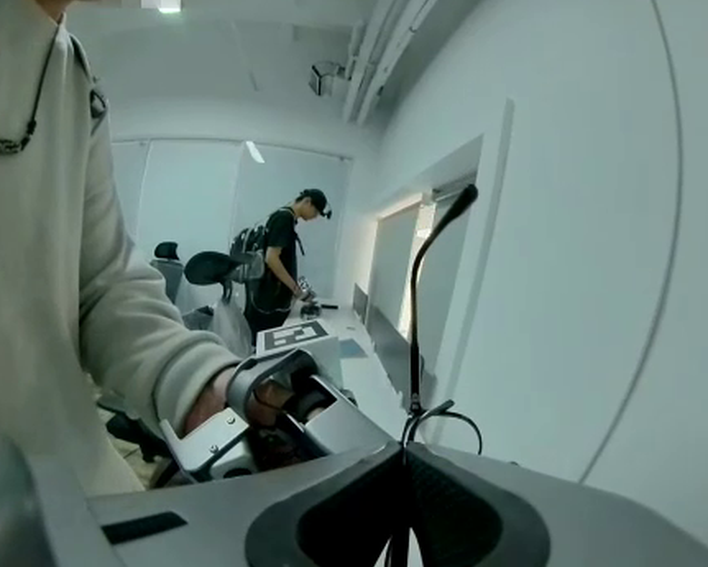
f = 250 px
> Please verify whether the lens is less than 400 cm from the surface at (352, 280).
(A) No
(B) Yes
(B)
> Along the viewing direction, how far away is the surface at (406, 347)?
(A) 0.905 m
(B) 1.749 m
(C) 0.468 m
(A)
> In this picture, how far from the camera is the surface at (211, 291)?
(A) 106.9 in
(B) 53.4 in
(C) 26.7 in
(A)
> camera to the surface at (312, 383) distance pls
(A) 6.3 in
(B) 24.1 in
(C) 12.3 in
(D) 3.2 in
(A)
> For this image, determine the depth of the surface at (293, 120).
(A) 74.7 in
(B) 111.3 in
(B)
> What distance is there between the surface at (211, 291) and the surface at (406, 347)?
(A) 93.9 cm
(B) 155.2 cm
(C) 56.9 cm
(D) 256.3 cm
(D)
